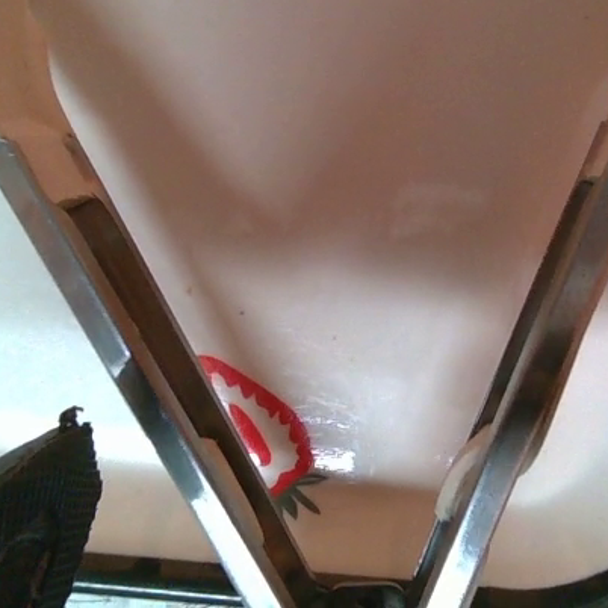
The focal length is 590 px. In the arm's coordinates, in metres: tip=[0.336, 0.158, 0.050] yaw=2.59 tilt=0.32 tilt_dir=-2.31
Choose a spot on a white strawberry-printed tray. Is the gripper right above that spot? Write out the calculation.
White strawberry-printed tray: at (336, 93)
Going straight down, the gripper lands at: (364, 373)
Gap right in the picture ≈ -0.005 m
Gap up in the picture ≈ 0.060 m
Picture right, in the arm's axes = (cos(yaw), sin(yaw)) = (cos(2.59), sin(2.59)) = (-0.852, 0.524)
Picture up, in the arm's axes = (-sin(yaw), cos(yaw)) = (-0.524, -0.852)
Move = gap right · picture right + gap up · picture up = -0.005 · (-0.852, 0.524) + 0.060 · (-0.524, -0.852) = (-0.027, -0.054) m
New position = tip + move = (0.336, 0.158) + (-0.027, -0.054) = (0.309, 0.104) m
Distance to move = √((-0.027)² + (-0.054)²) = 0.060 m
Lined up (within 0.02 m)? 0.060 ≥ 0.02, so no
